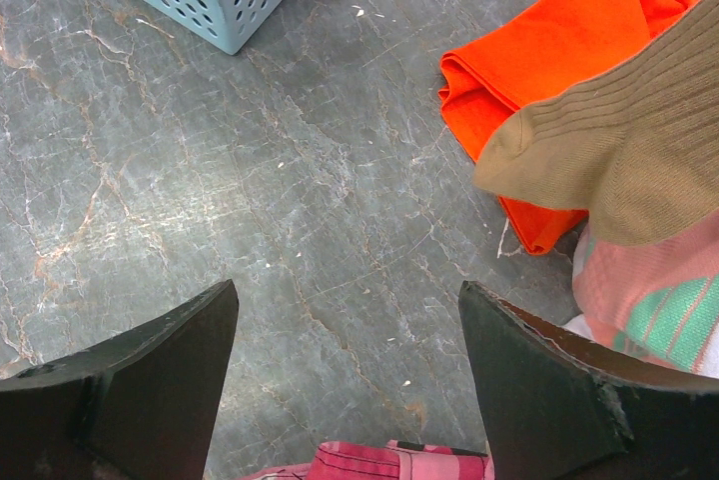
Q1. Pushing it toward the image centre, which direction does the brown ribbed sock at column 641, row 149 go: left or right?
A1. left

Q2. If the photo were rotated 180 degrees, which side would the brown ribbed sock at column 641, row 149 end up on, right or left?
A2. left

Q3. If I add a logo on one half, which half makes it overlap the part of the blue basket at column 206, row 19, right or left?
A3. left

